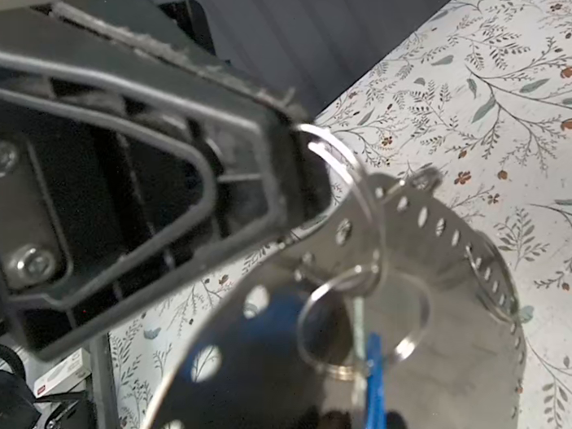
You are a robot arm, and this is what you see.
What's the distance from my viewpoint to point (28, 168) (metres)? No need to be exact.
About 0.11 m.
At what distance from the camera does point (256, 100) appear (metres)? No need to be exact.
About 0.08 m.
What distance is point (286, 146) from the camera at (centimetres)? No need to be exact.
About 7 cm.
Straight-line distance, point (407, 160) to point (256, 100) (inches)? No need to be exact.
About 20 in.
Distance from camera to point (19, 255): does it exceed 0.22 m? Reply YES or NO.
NO.
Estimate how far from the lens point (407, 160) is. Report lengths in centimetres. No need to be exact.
About 56 cm.
